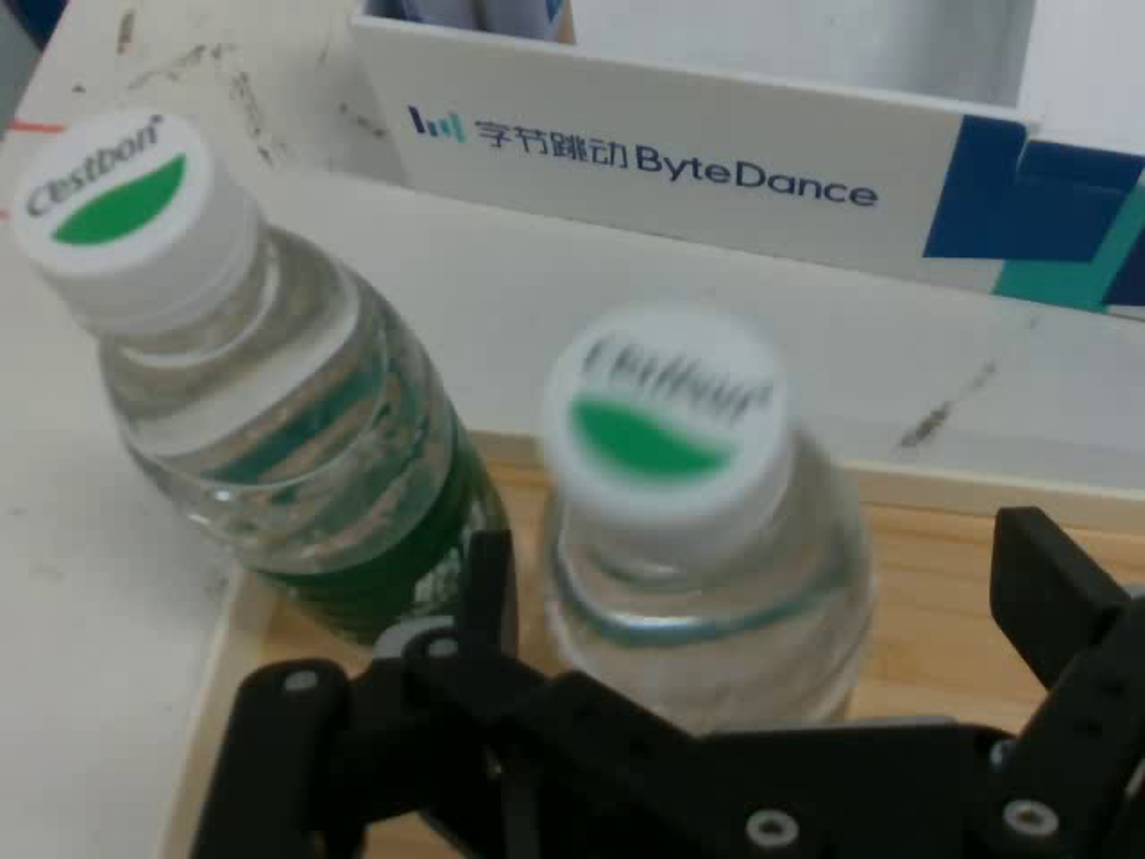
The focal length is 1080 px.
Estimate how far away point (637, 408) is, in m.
0.142
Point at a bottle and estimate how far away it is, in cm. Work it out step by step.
Pixel: (279, 403)
Edges: (155, 482), (346, 268)
Size in the image = √((346 - 155)² + (482 - 268)²) = 287 px
Physical size ≈ 5.3 cm
Depth = focal length × physical size / size in the image = 1080 × 5.3 / 287 = 19.9 cm
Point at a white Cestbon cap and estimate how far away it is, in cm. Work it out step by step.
Pixel: (133, 219)
Edges: (63, 132), (207, 312)
Size in the image = √((207 - 63)² + (312 - 132)²) = 231 px
Physical size ≈ 3.4 cm
Depth = focal length × physical size / size in the image = 1080 × 3.4 / 231 = 15.9 cm
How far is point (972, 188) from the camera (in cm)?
31.0
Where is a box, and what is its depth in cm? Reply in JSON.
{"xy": [932, 179], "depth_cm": 31.2}
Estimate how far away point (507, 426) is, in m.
0.352
